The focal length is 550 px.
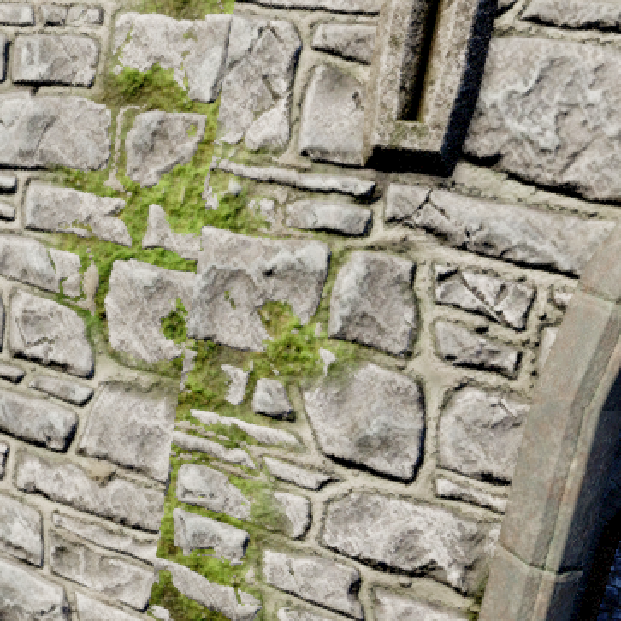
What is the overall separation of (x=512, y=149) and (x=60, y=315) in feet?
11.0

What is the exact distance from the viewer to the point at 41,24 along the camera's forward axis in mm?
4050

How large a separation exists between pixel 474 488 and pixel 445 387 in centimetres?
63

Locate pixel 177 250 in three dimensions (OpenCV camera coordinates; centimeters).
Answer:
(-93, -41, 382)

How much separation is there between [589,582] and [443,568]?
317cm

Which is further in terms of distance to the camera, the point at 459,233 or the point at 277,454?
the point at 277,454

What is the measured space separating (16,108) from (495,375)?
3.92 metres

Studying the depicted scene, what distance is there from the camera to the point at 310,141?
3.45 metres

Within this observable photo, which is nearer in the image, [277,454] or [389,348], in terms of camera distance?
[389,348]

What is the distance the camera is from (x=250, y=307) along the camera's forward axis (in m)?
3.64

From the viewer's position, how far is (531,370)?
313cm

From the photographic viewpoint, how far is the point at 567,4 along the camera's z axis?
2962 millimetres

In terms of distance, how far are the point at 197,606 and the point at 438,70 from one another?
3.90 metres

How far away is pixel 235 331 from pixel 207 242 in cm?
63

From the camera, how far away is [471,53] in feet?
9.94

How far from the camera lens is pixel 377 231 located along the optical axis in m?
3.35

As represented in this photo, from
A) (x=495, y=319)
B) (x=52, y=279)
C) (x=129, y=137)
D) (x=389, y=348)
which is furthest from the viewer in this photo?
(x=52, y=279)

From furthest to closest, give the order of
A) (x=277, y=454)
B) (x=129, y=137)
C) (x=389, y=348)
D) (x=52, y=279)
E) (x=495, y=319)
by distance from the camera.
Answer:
1. (x=52, y=279)
2. (x=129, y=137)
3. (x=277, y=454)
4. (x=389, y=348)
5. (x=495, y=319)

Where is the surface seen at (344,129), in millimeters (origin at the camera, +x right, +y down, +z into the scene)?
(210, -1103, 3375)

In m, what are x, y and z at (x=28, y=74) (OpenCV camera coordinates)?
(-2.09, -1.74, 4.11)

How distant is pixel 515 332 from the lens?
10.3 ft

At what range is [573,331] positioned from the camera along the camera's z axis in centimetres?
292

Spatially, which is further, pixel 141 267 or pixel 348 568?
pixel 141 267
